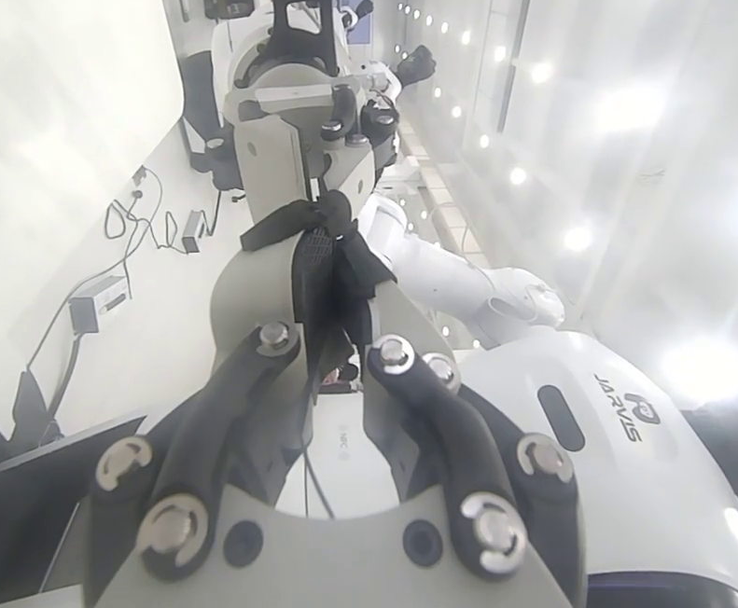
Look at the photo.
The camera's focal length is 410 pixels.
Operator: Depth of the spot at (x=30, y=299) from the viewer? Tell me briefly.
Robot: The depth of the spot at (x=30, y=299) is 13.2 in.
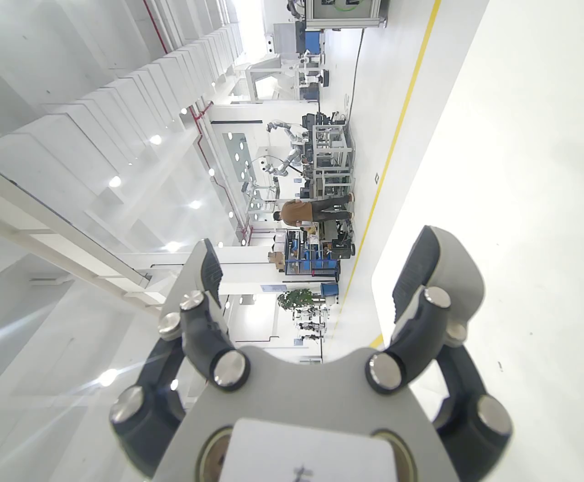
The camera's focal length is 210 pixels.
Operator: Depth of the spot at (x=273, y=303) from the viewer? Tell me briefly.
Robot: The depth of the spot at (x=273, y=303) is 269.9 in.
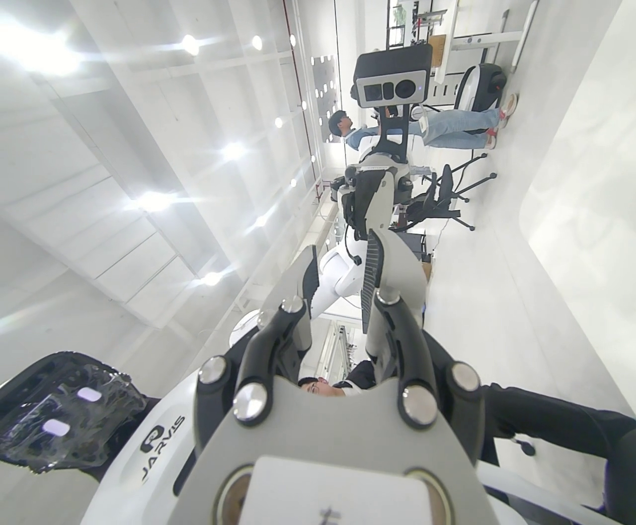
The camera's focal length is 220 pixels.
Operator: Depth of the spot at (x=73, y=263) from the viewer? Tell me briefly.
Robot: The depth of the spot at (x=73, y=263) is 81.5 in.
